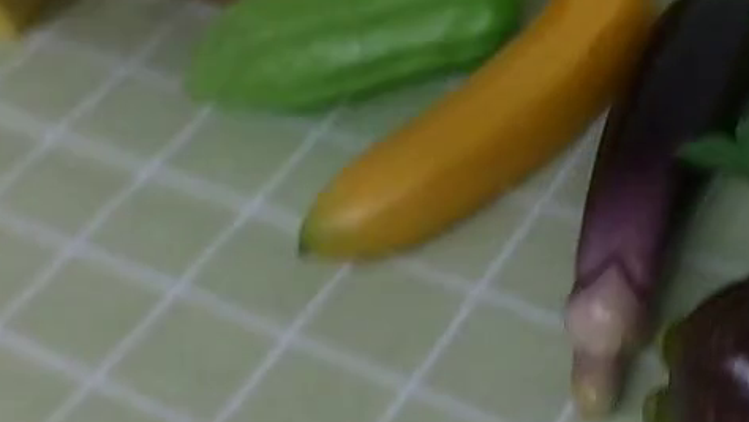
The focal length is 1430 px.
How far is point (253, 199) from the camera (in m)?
0.487
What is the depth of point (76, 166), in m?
0.512
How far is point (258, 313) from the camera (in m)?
0.451
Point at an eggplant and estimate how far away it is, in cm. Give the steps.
Pixel: (710, 56)
Edge pixels: (593, 168), (689, 212)
Size in pixels = sqrt((689 - 593)^2 + (212 - 168)^2) = 106 px
Physical size ≈ 3.2 cm
Distance from the camera = focal length * physical size / size in pixels = 1430 * 3.2 / 106 = 43.2 cm
